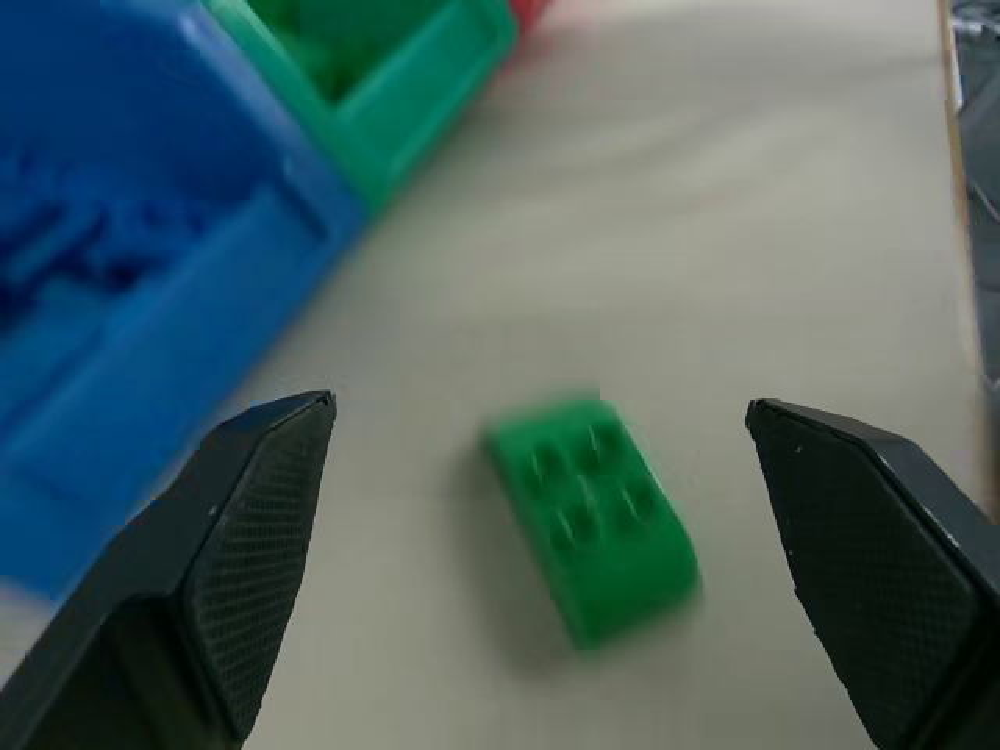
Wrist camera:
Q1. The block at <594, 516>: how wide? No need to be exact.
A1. 3 cm

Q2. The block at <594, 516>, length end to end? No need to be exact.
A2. 6 cm

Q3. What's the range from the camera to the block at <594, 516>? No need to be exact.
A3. 14 cm

